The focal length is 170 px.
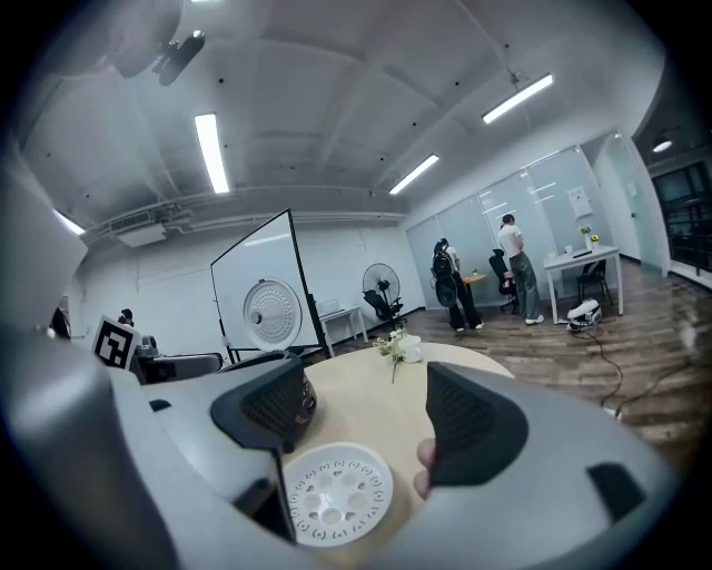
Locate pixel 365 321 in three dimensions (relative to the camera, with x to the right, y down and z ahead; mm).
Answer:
(65, 922, 3783)

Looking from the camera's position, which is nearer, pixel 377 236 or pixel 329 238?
pixel 329 238

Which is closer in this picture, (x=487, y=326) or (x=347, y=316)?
(x=487, y=326)

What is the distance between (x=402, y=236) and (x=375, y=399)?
185.87 inches

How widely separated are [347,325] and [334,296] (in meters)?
0.703

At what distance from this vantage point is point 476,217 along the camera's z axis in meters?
2.949

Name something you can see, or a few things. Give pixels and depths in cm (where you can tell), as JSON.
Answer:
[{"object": "cooker", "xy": [261, 279], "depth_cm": 55.2}, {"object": "tray", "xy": [335, 495]}]

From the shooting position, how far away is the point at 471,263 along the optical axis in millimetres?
3243

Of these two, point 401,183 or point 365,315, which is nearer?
point 401,183

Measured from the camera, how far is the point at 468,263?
3.284 meters

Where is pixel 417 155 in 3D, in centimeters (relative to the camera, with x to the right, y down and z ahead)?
(120.1, -274.5, 306.4)

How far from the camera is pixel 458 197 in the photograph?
317.5 centimetres

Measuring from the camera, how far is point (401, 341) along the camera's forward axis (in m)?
0.704

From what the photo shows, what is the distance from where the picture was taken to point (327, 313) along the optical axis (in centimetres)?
303.9

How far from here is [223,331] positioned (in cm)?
136.0

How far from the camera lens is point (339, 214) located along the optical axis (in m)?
3.407

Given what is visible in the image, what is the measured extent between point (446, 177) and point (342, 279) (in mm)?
3387

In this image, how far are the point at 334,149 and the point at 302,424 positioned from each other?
12.361ft
